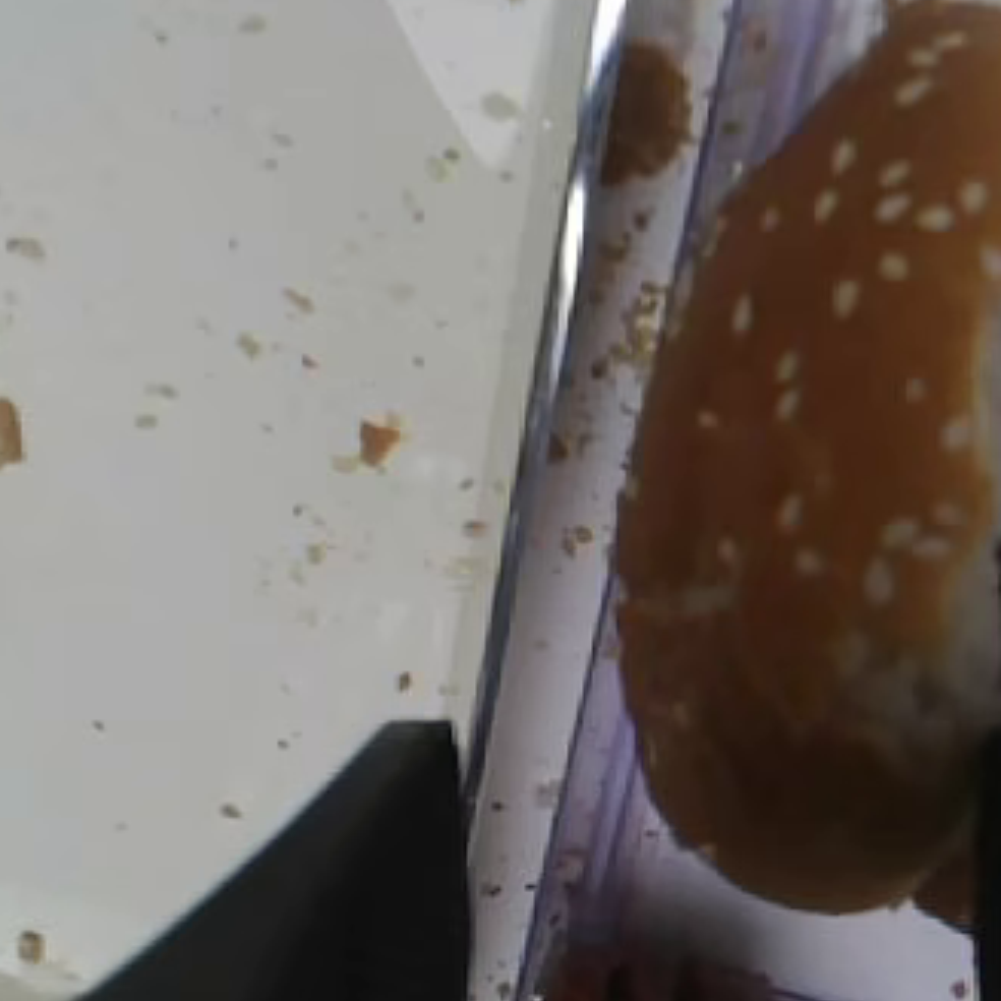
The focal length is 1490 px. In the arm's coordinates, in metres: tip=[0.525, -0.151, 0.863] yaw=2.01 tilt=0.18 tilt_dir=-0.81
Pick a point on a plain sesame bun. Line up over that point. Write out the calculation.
Plain sesame bun: pixel (822, 474)
Where the gripper would land: (730, 812)
Gap right in the image ≈ 0.005 m
Gap up in the image ≈ 0.030 m
Image right, in the arm's axes = (cos(yaw), sin(yaw)) = (cos(2.01), sin(2.01)) = (-0.425, 0.905)
Image up, in the arm's axes = (-sin(yaw), cos(yaw)) = (-0.905, -0.425)
Move = gap right × image right + gap up × image up = 0.005 × (-0.425, 0.905) + 0.030 × (-0.905, -0.425) = (-0.029, -0.008) m
New position = tip + move = (0.525, -0.151) + (-0.029, -0.008) = (0.496, -0.159) m
Length of the move = √((-0.029)² + (-0.008)²) = 0.030 m
Lined up already (within 0.02 m)? 0.030 ≥ 0.02, so no
